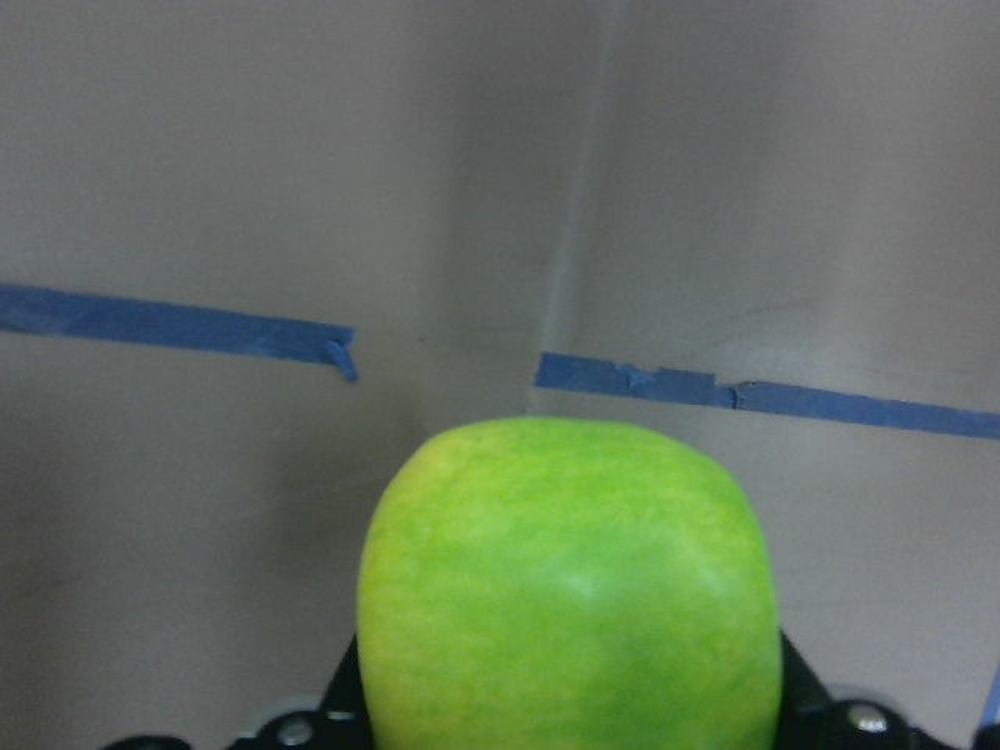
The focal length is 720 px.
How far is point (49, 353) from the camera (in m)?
0.156
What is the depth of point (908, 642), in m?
0.282
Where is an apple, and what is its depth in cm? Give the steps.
Position in the image: (567, 589)
Opposite edges: (358, 583), (771, 583)
Size in pixels = 771 − 358 = 413 px
Actual size ≈ 8.0 cm
Depth = focal length × actual size ÷ size in pixels = 720 × 8.0 ÷ 413 = 13.9 cm
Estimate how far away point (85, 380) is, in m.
0.160
